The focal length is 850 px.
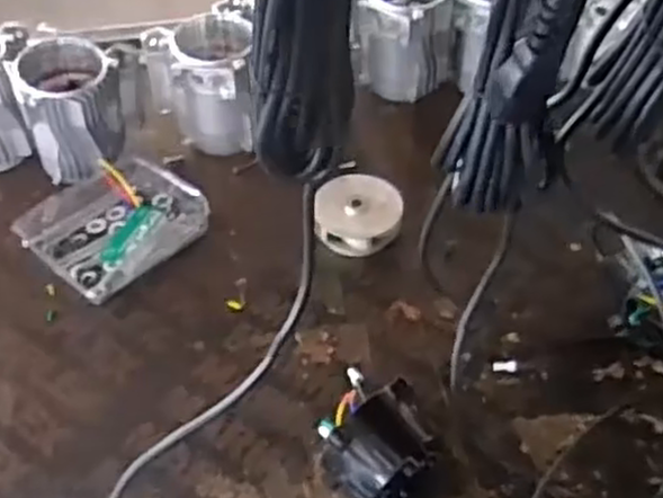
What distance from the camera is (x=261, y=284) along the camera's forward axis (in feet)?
2.91

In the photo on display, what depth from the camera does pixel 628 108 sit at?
509mm

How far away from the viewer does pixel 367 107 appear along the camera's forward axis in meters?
1.07

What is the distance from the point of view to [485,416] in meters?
0.80

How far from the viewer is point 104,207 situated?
951 mm

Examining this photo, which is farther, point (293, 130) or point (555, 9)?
point (293, 130)

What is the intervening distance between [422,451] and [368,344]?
0.18 meters

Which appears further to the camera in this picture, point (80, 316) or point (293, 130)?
point (80, 316)

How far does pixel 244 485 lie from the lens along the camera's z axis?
738 millimetres

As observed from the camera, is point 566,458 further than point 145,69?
No

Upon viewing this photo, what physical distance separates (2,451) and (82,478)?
0.08 meters

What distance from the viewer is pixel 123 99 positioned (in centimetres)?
97.7

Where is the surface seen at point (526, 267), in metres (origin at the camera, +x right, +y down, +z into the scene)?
(0.193, 0.019, 0.842)

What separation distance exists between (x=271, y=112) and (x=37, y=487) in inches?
17.82

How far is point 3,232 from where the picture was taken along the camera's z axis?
3.039 feet

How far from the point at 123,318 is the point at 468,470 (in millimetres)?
383

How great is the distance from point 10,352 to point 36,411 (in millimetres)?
79

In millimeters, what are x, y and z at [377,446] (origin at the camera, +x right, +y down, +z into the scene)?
(37, 157, 668)

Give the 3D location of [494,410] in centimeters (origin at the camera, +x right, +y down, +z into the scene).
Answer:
(15.4, 15.3, 79.5)

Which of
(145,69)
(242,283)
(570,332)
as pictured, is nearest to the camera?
(570,332)

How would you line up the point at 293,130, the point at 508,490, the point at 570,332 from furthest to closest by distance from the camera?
the point at 570,332 → the point at 508,490 → the point at 293,130

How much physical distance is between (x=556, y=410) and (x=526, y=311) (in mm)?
103

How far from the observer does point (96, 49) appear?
925 millimetres
